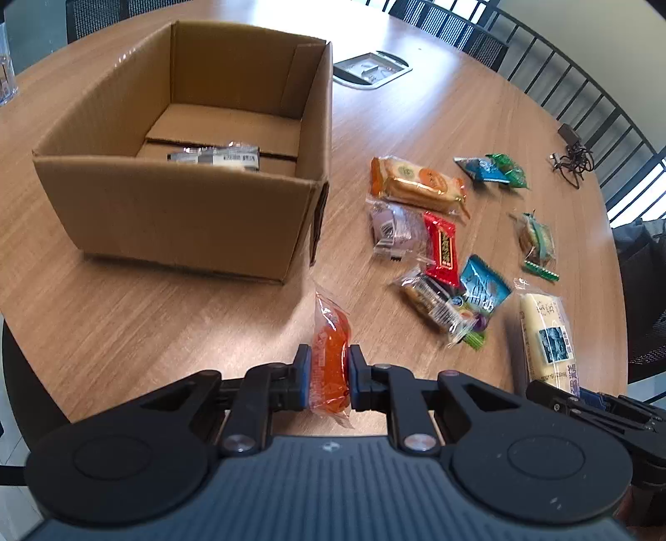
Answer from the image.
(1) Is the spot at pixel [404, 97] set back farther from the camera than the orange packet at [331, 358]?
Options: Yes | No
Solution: Yes
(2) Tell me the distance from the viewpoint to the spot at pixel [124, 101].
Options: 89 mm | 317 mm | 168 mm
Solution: 168 mm
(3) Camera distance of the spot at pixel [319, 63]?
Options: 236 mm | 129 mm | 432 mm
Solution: 236 mm
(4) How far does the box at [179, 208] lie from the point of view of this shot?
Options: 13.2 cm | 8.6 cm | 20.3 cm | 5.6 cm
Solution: 13.2 cm
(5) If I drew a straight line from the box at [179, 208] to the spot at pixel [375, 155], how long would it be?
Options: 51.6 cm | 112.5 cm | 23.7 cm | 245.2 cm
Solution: 23.7 cm
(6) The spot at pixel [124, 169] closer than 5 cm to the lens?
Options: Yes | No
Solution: No
